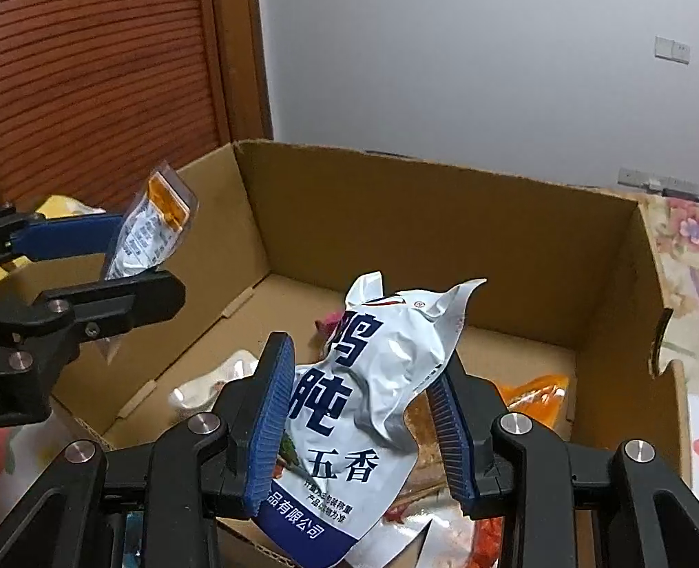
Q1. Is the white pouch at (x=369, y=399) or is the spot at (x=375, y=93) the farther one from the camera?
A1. the spot at (x=375, y=93)

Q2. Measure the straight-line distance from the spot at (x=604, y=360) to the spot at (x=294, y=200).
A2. 0.248 m

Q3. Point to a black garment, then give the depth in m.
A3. not in this picture

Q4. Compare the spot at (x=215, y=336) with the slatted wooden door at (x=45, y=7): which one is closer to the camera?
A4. the spot at (x=215, y=336)

